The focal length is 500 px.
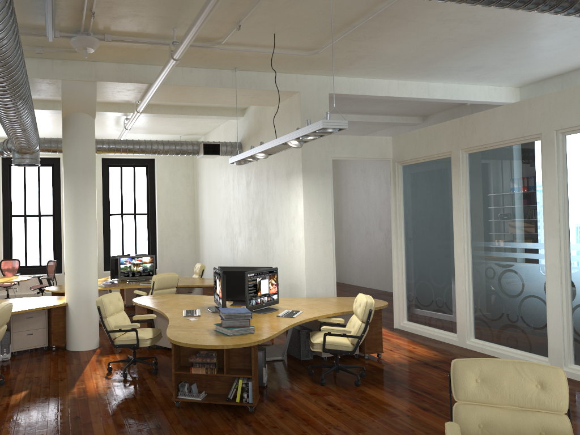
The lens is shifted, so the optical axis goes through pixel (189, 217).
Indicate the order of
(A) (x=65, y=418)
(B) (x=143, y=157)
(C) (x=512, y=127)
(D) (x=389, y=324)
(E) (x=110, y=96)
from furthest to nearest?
(B) (x=143, y=157), (D) (x=389, y=324), (E) (x=110, y=96), (C) (x=512, y=127), (A) (x=65, y=418)

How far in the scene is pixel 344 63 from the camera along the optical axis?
8.01 metres

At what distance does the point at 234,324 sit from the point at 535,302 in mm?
4088

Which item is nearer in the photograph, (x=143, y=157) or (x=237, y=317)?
(x=237, y=317)

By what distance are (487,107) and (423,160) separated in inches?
137

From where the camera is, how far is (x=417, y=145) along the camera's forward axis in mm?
8338

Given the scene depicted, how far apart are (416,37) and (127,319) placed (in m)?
5.57

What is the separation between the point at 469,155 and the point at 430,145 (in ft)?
2.45

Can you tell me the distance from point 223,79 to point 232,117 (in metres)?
2.98

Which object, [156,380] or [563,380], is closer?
[563,380]

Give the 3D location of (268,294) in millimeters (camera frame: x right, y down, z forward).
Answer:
(1061, 1044, 6784)

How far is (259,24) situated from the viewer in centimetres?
639

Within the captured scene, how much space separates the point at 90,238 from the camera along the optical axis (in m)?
7.90

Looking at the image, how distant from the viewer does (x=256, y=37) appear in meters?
6.83

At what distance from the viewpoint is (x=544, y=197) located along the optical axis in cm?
618

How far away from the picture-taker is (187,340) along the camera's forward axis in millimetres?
5053

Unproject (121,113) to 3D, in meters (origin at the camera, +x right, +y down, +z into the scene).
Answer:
(-1.43, -2.17, 10.51)

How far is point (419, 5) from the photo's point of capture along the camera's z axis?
234 inches

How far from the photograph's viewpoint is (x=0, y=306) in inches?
232

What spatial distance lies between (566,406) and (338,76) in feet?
22.3

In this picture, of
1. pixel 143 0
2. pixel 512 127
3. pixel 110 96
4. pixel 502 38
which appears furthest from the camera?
pixel 110 96

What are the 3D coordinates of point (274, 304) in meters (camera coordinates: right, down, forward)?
(1.17, 1.20, 6.92)
